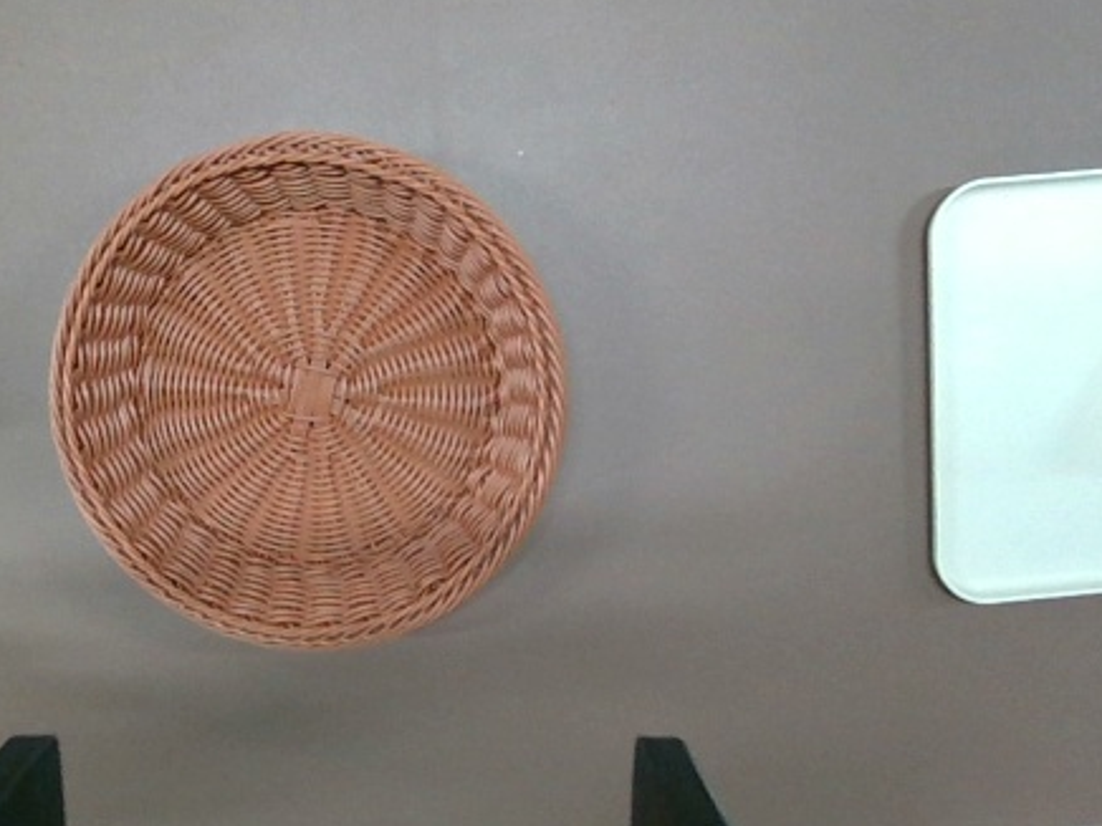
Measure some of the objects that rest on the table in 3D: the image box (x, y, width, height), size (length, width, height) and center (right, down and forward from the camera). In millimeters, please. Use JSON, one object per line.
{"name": "round wicker basket", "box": [51, 134, 513, 515], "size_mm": [286, 283, 53], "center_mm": [-140, -11, 572]}

